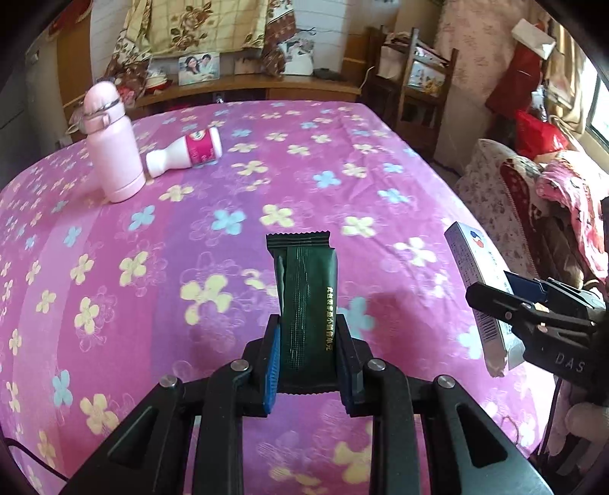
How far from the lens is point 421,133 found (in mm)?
1139

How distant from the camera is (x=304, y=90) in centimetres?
105.4

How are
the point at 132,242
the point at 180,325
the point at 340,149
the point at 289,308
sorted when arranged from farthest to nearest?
1. the point at 340,149
2. the point at 132,242
3. the point at 180,325
4. the point at 289,308

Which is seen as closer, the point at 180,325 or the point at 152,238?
the point at 180,325

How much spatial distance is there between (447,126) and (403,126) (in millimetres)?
419

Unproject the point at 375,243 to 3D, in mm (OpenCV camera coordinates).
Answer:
(75, -18, 236)

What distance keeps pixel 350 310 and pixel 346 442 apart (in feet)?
0.347

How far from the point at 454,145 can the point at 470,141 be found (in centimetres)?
13.4

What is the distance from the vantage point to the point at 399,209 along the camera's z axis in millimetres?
279

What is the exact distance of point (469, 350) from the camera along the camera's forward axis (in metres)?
0.169

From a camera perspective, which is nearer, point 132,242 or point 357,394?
point 357,394

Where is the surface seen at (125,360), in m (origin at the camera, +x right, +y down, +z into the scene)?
(-0.142, 0.079, 0.134)

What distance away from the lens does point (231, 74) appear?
3.531 ft

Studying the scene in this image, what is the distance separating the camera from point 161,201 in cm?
24.4

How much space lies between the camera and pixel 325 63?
3.773ft

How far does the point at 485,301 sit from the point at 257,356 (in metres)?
0.142

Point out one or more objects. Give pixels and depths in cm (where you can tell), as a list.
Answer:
- magenta label [202,147]: 26.7 cm
- upright pink flask [112,149]
- dark green foil sachet [306,301]: 11.2 cm
- bed [114,236]: 20.5 cm

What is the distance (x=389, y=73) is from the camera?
3.314 feet
